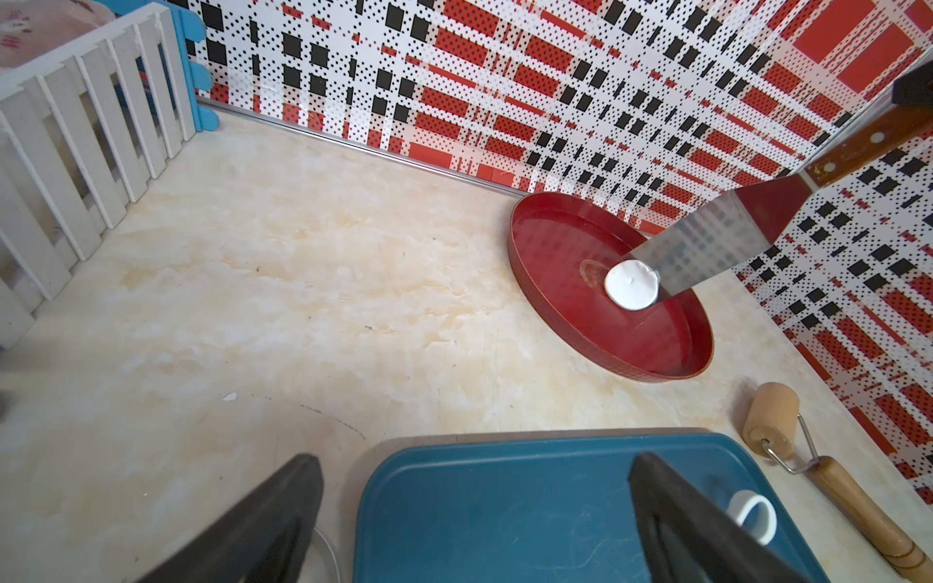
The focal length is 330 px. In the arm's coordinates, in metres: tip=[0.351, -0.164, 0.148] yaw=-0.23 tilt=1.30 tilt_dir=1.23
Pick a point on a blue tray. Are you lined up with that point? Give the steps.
Blue tray: pixel (510, 511)
Spot straight below the gripper: (383, 558)
Error right in the image ≈ 0.079 m
Error up in the image ≈ 0.028 m
Image right, in the arm's axes = (cos(yaw), sin(yaw)) = (cos(-0.23), sin(-0.23)) = (0.974, -0.228)
Image up, in the arm's axes = (-sin(yaw), cos(yaw)) = (0.228, 0.974)
Move = error right · image right + error up · image up = 0.079 · (0.974, -0.228) + 0.028 · (0.228, 0.974) = (0.083, 0.009) m
Target = tip + move = (0.351, -0.164) + (0.083, 0.009) = (0.434, -0.155) m
Length of the move = √(0.083² + 0.009²) = 0.083 m
Lined up (within 0.02 m)? 0.083 ≥ 0.02, so no
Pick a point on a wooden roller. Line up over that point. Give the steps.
Wooden roller: pixel (769, 428)
Spot straight below the gripper: (383, 558)
Error right in the image ≈ 0.372 m
Error up in the image ≈ 0.118 m
Image right, in the arm's axes = (cos(yaw), sin(yaw)) = (cos(-0.23), sin(-0.23)) = (0.974, -0.228)
Image up, in the arm's axes = (-sin(yaw), cos(yaw)) = (0.228, 0.974)
Move = error right · image right + error up · image up = 0.372 · (0.974, -0.228) + 0.118 · (0.228, 0.974) = (0.389, 0.030) m
Target = tip + move = (0.351, -0.164) + (0.389, 0.030) = (0.740, -0.134) m
Length of the move = √(0.389² + 0.030²) = 0.390 m
Lined up before moving (within 0.02 m)? 0.390 ≥ 0.02, so no
